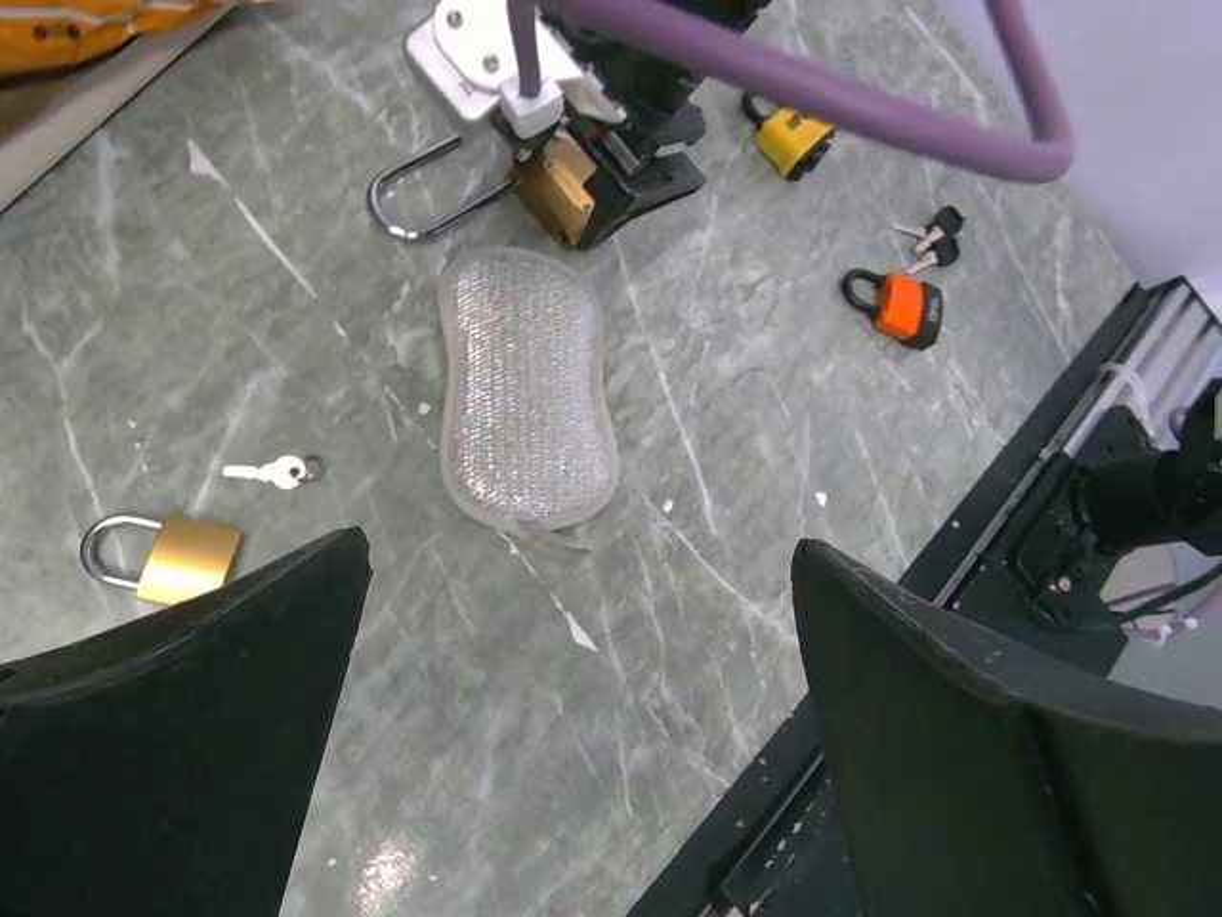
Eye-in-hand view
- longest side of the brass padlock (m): 0.06
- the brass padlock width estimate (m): 0.03
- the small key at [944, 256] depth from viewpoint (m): 0.55
